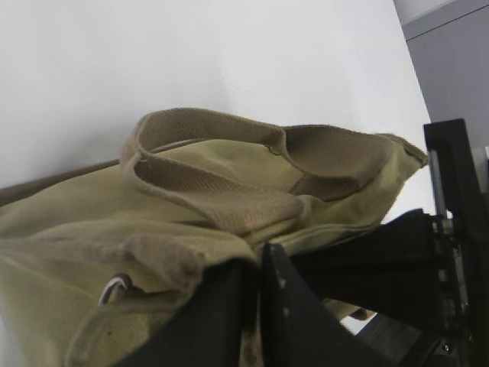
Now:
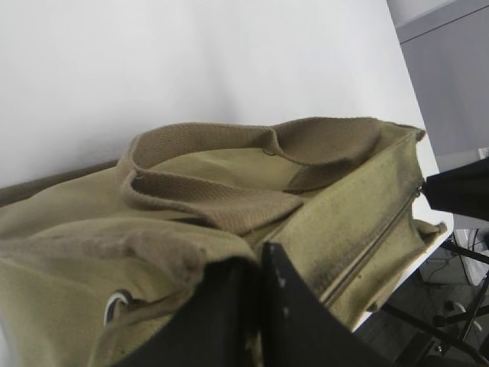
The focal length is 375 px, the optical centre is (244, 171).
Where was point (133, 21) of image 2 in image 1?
[136, 17]
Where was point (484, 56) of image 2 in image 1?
out of view
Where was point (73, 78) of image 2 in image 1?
[76, 75]
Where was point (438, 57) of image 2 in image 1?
[445, 54]
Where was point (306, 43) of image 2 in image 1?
[311, 39]
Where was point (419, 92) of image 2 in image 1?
[424, 89]
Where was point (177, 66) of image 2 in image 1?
[181, 63]
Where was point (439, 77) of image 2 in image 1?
[445, 74]
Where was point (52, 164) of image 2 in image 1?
[55, 163]
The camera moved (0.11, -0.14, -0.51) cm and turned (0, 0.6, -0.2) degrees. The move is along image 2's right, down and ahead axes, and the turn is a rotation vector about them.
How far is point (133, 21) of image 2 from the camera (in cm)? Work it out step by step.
Same point in image 1: (136, 17)
Lens distortion: small
Corrected for the turn = (136, 17) rotated by (0, -0.6, 0.2) degrees = (132, 16)
Parallax in y = 16 - 21 = -5 px, too small to triangulate
Depth ≈ 34.4 cm
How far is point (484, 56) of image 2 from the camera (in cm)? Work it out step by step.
Same point in image 1: out of view, so can't triangulate
Depth ≈ 83.2 cm
